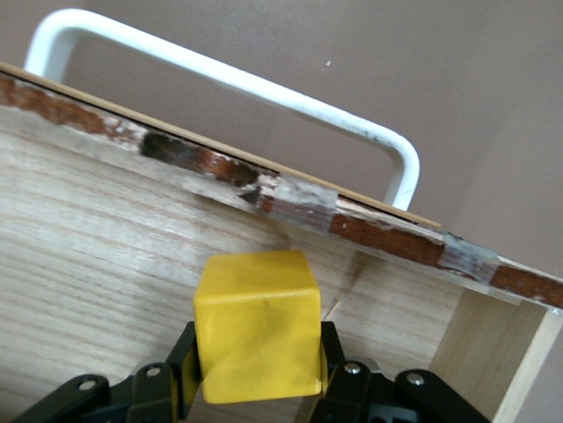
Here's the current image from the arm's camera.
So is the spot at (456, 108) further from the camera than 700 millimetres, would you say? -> no
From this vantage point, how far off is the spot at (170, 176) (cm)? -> roughly 12.6 centimetres
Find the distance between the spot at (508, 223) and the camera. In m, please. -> roughly 0.315 metres
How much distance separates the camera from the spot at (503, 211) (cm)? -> roughly 31.2 centimetres
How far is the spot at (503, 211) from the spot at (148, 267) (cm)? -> roughly 30.7 centimetres
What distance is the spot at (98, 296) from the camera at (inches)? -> roughly 7.0 inches
